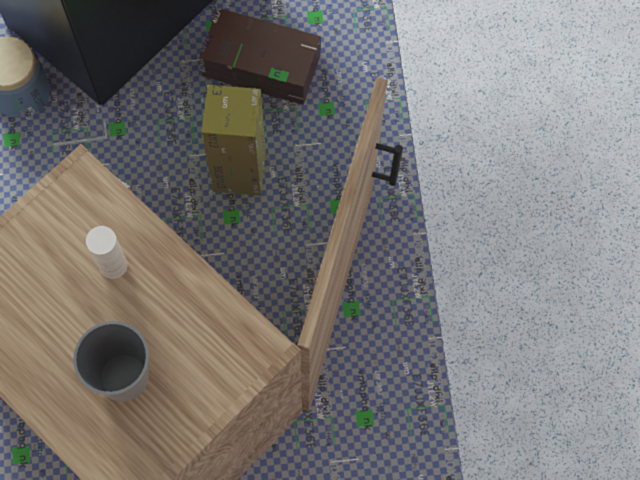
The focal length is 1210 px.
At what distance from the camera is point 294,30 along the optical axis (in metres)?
1.803

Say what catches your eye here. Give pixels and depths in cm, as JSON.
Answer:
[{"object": "cup", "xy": [113, 360], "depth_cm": 132.4}]

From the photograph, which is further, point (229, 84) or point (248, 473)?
point (229, 84)

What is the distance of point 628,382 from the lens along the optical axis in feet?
7.884

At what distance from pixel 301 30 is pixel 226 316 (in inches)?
26.47

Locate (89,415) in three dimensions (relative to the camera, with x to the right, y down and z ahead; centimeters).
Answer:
(-25.0, 19.0, 130.8)

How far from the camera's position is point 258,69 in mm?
1781

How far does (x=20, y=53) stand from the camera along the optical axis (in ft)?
5.707

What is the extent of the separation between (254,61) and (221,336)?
0.581m

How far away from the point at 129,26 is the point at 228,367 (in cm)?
62.1

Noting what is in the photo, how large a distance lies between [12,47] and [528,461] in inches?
49.66

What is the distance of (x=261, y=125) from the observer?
5.496ft

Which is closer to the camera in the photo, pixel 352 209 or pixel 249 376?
pixel 249 376

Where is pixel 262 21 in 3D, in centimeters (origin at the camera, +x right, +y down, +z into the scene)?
(-8.6, -32.7, 180.7)

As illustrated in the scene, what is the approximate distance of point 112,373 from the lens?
1.319 meters

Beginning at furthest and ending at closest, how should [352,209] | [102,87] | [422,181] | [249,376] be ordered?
[422,181], [102,87], [352,209], [249,376]

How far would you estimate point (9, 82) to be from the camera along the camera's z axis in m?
1.724

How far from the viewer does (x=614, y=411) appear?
2384 mm
